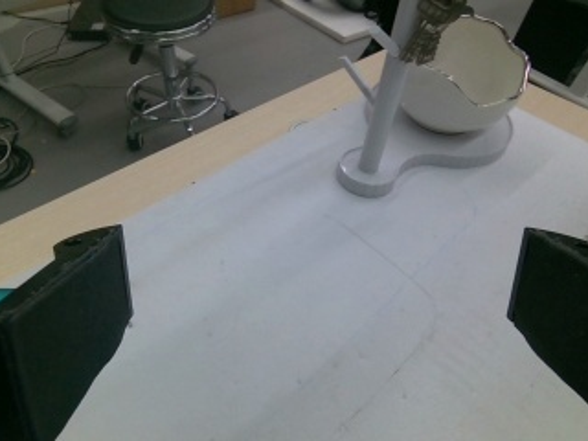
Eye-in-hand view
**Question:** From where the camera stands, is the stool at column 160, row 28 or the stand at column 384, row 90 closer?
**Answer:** the stand

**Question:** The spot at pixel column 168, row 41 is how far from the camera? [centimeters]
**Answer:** 103.9 cm

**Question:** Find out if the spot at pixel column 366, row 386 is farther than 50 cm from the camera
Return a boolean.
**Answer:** false

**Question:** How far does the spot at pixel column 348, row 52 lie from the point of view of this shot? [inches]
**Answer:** 75.9 in

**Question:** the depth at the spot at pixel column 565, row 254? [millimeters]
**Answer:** 81 mm

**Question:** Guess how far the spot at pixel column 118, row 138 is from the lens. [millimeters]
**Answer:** 1374 mm

